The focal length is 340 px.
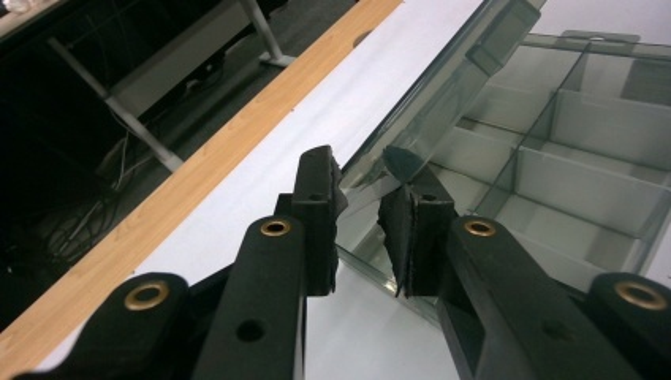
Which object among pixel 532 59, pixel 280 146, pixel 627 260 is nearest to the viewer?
pixel 627 260

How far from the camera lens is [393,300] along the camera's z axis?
0.195 m

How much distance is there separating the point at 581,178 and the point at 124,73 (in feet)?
5.382

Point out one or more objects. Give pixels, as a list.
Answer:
- dividers (546, 149)

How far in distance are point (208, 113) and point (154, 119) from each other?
0.338 m

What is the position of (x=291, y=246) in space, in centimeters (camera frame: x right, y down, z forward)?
(-0.9, 1.1, 7.0)

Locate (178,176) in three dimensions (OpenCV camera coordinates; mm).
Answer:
(-171, -15, 372)

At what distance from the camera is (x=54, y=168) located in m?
1.212

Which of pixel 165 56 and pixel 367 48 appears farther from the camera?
pixel 165 56

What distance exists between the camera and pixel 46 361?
0.249 m

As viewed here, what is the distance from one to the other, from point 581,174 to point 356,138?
0.163 m

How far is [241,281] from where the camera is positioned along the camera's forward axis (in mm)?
61

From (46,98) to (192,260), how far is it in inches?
65.75

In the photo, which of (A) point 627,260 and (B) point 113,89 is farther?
(B) point 113,89

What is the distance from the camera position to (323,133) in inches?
11.99

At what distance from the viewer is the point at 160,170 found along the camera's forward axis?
5.057ft

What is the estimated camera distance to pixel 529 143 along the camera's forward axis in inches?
7.50

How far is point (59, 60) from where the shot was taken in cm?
124.1
